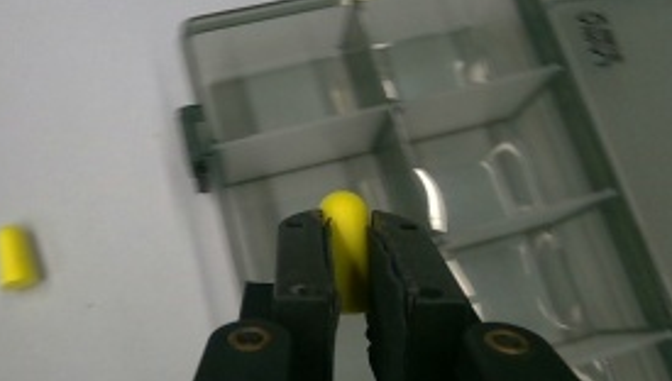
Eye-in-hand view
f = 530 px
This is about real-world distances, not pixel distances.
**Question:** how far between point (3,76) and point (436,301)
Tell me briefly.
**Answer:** approx 8.9 inches

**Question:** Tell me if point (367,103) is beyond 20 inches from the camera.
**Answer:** Nope

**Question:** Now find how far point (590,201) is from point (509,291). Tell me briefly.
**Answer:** About 1.9 inches.

